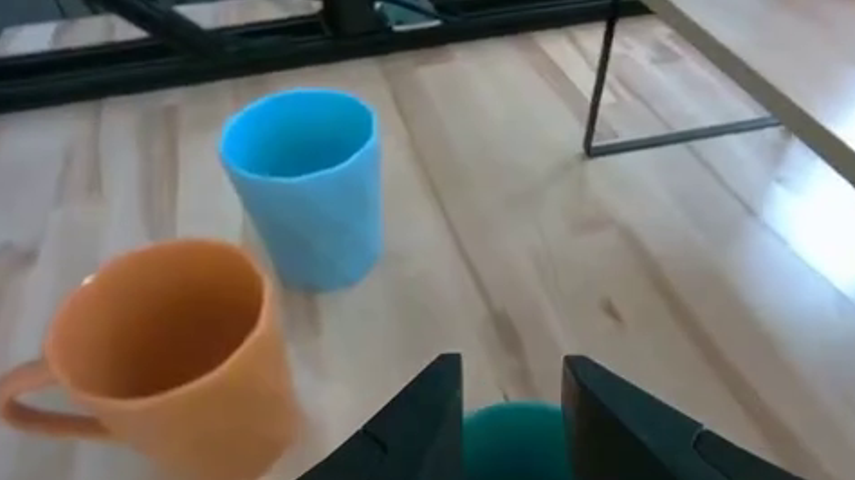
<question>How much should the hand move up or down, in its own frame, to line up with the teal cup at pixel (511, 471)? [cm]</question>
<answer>down 8.9</answer>
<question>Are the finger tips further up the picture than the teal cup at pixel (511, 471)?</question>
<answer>yes</answer>
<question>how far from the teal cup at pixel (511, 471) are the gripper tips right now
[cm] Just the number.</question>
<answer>12.4</answer>
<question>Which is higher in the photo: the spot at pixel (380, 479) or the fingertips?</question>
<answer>the fingertips</answer>
